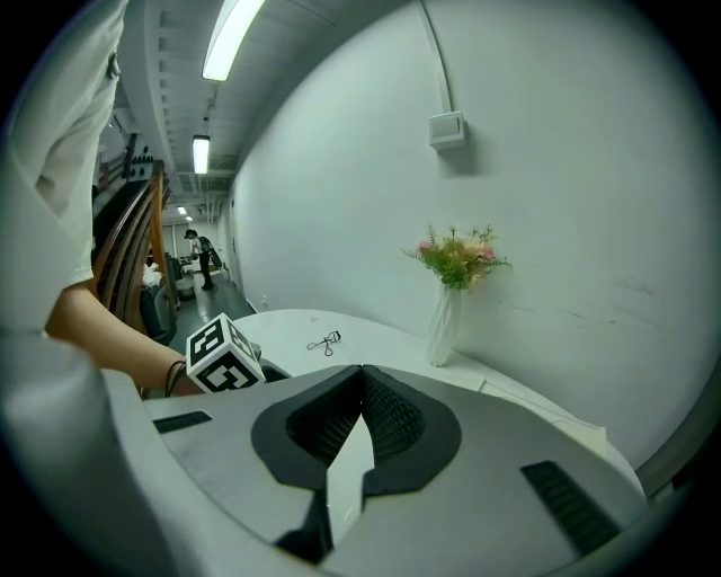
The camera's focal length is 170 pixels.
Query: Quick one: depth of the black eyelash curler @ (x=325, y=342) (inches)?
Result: 19.7 inches from the camera.
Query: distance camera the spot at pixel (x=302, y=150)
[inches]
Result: Roughly 31.2 inches.
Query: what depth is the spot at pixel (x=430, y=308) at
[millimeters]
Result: Looks like 476 millimeters.
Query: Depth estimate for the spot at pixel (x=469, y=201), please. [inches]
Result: 13.9 inches, roughly.
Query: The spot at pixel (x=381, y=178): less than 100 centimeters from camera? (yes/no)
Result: Yes
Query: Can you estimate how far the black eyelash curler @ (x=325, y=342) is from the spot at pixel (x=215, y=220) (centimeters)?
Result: I get 527.1 centimeters.
